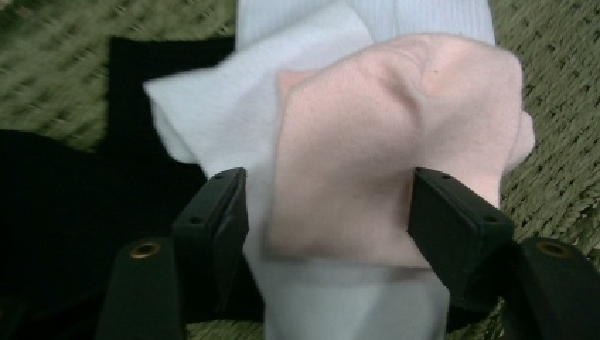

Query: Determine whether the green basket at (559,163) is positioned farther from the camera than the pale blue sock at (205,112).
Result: Yes.
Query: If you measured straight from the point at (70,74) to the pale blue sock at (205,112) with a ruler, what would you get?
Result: Approximately 2.8in.
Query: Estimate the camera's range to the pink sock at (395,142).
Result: Approximately 3.9in.
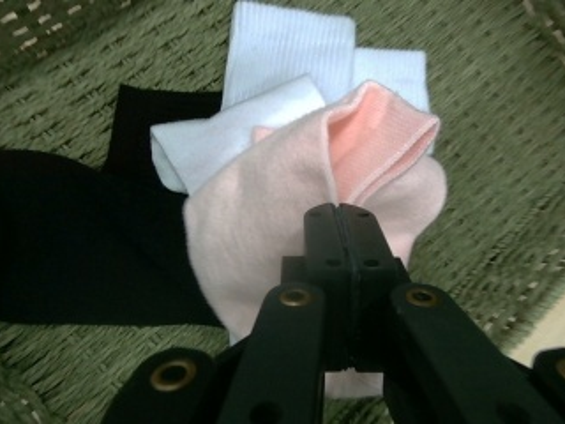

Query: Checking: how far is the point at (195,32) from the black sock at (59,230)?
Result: Approximately 5.0in.
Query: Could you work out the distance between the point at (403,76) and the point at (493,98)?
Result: Approximately 2.8in.
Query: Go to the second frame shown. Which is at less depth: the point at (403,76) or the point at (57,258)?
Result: The point at (57,258).
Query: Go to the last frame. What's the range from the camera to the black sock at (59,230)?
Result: Approximately 7.1in.
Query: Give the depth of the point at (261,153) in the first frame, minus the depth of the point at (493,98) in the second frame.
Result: -5.2in.
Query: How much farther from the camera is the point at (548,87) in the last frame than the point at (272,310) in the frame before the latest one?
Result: 5.8in.
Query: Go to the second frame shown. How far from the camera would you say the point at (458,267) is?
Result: Approximately 9.0in.
